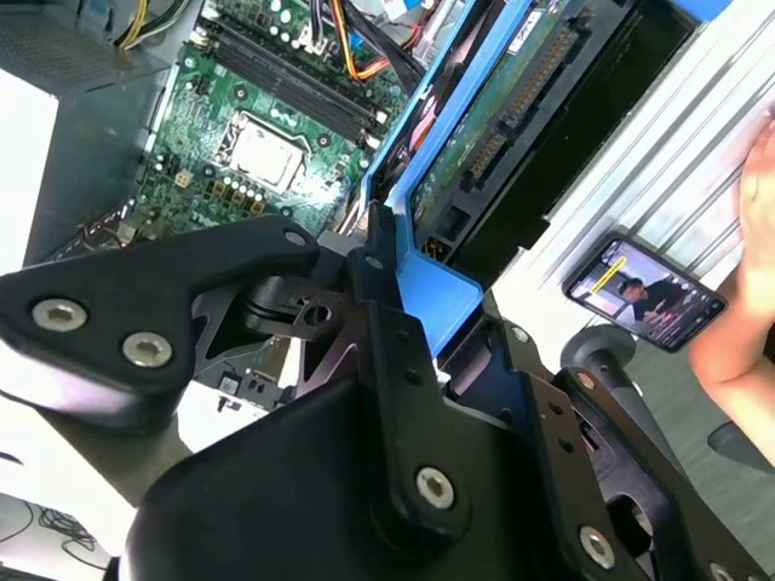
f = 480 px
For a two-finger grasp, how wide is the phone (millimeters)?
79 mm.
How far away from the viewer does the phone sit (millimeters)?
471 mm.
